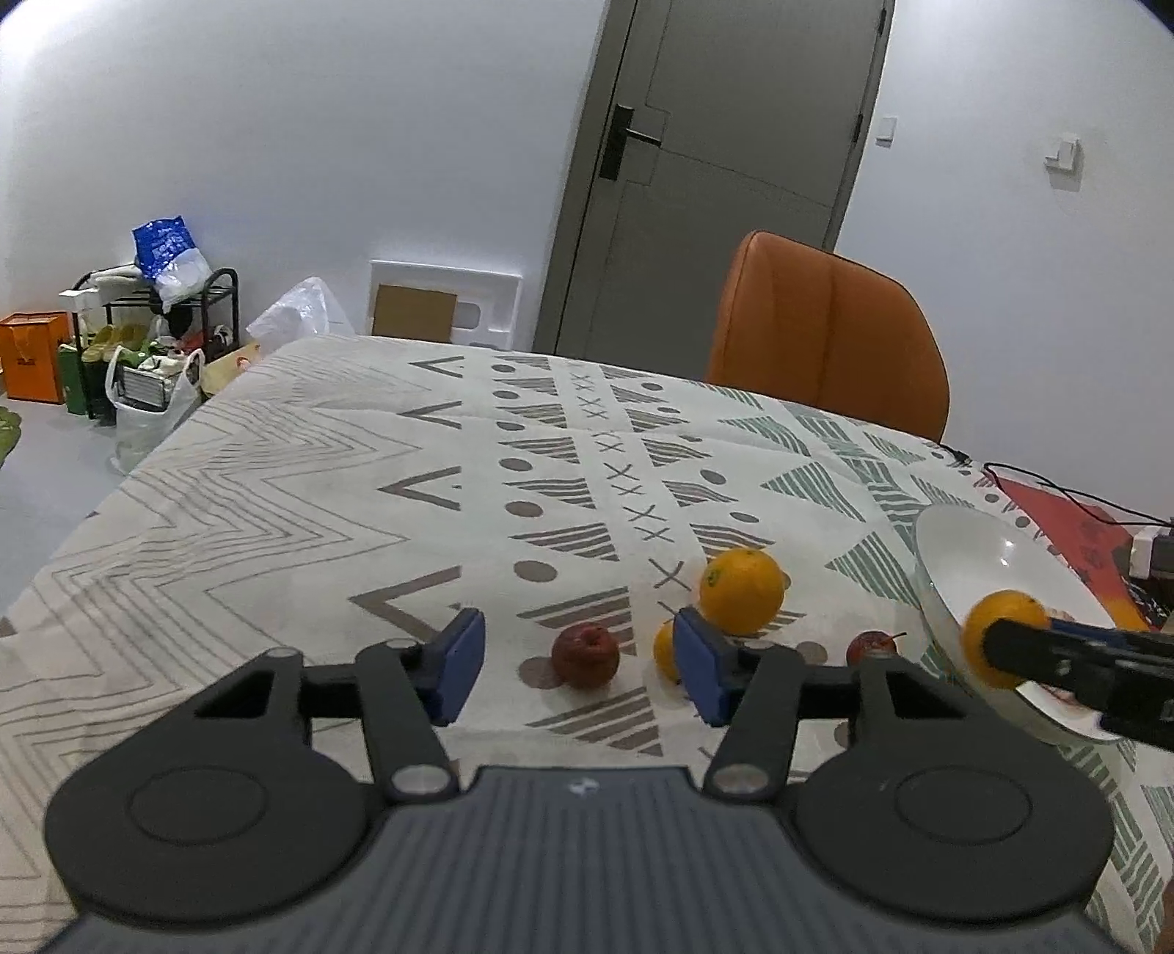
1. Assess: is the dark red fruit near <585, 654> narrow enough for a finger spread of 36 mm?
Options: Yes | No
Yes
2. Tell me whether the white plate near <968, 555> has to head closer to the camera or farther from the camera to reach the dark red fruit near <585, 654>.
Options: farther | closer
closer
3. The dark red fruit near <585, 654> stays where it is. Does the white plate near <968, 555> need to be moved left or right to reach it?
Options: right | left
left
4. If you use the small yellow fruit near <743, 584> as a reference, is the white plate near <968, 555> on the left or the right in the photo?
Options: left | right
right
